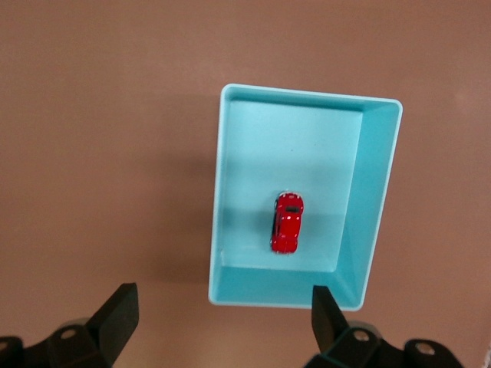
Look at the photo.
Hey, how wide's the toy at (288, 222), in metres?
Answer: 0.043 metres
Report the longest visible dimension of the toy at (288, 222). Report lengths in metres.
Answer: 0.099 metres
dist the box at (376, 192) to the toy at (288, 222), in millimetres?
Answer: 139 millimetres
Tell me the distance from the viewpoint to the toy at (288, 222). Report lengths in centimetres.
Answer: 46.3 centimetres
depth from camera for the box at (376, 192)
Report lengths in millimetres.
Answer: 438 millimetres
